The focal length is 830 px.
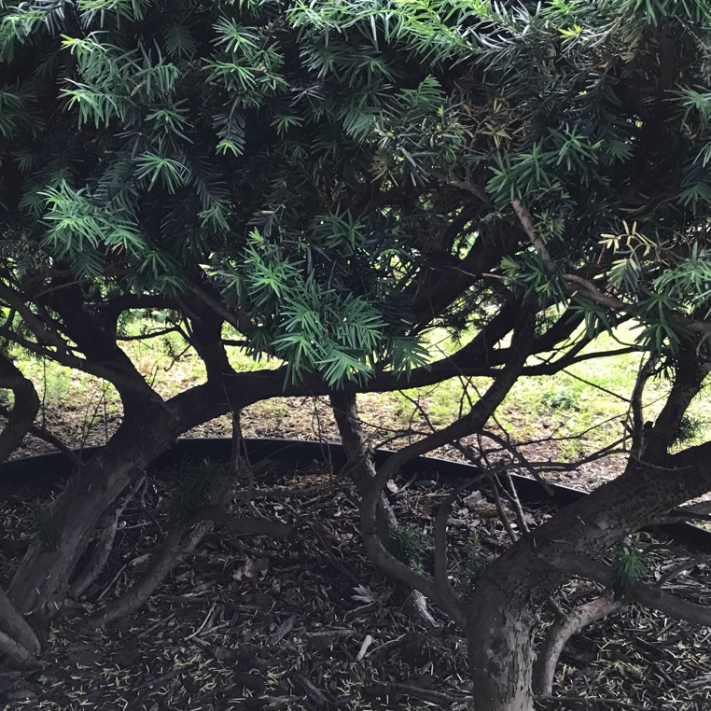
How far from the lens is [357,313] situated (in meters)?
1.67

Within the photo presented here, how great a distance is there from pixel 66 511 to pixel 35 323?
3.76 feet

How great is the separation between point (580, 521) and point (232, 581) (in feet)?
5.50

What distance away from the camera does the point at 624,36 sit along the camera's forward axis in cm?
135

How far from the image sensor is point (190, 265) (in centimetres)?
188

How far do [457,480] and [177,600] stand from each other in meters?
1.61

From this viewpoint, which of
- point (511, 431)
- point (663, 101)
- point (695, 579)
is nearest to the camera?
point (663, 101)

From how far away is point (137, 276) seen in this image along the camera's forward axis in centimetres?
188

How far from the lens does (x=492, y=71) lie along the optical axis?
1.60 metres

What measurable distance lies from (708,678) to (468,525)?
1.33 metres

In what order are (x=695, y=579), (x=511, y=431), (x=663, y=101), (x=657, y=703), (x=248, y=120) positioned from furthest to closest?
(x=511, y=431)
(x=695, y=579)
(x=657, y=703)
(x=248, y=120)
(x=663, y=101)

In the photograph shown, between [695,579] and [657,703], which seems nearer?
[657,703]

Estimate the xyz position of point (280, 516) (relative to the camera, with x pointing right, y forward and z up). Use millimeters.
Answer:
(-369, 4103, -794)

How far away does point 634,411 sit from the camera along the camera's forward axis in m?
2.52

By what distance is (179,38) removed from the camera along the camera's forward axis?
169 cm

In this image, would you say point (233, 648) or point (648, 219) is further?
point (233, 648)

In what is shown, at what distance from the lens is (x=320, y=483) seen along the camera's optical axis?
3971 millimetres

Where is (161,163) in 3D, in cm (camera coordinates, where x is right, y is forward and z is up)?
(-39, 166, 38)

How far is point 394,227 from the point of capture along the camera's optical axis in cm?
185

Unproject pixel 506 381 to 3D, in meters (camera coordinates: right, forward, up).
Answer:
(0.47, 2.57, -0.08)

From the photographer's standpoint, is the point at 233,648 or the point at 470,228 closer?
the point at 470,228

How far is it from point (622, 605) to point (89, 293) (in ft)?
6.81

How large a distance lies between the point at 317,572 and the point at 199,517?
0.66 metres
